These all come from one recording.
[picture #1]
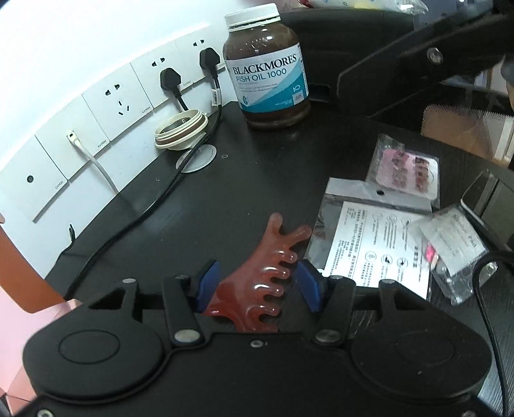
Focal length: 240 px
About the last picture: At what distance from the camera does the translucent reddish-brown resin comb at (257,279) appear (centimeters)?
Maybe 16 centimeters.
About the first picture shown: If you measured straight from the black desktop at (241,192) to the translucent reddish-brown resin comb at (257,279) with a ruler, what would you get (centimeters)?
~10 centimeters
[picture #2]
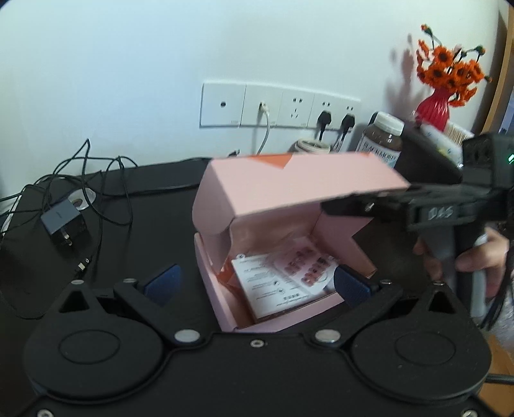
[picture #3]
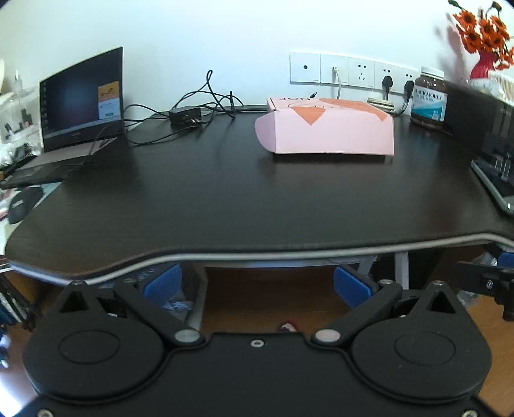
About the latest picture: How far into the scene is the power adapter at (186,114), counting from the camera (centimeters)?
Looks like 47 centimeters.
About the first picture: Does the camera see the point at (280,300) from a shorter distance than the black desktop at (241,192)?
yes
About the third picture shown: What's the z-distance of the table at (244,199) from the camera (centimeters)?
Close to 22 centimeters.
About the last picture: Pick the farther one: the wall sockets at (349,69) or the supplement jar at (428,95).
The wall sockets lies farther out.
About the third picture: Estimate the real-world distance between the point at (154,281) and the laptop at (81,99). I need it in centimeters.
I'd say 67 centimeters.
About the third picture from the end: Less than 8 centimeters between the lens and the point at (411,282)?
no
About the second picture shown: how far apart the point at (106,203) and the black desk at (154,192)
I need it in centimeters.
The distance is about 9 centimeters.
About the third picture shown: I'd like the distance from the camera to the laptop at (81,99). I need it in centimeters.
Estimated at 48 centimeters.
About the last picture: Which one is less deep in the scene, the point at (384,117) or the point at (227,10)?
That would be the point at (384,117).
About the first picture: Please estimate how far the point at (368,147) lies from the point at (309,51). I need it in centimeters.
I get 18 centimeters.
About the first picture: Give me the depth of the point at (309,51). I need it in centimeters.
Its depth is about 29 centimeters.
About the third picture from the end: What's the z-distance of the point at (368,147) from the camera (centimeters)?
It's about 24 centimeters away.
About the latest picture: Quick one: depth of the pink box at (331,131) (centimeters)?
The camera is 29 centimeters from the pink box at (331,131).
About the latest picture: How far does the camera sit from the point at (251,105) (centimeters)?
Somewhere near 64 centimeters.
